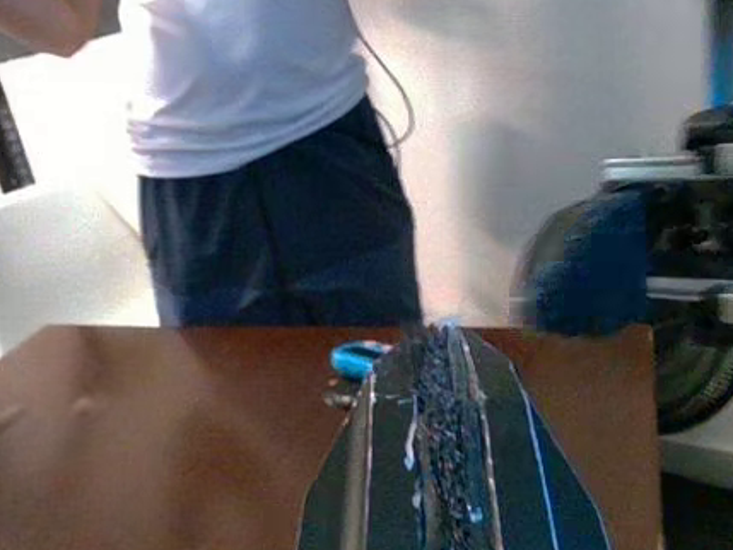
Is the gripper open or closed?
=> It looks closed
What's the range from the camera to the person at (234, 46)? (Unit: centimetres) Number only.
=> 77.1
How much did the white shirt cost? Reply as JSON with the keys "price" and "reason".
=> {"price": null, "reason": "The photo doesn't show what the shirt cost, so I can't tell."}
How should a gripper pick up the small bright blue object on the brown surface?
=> Gently, by its outer edges
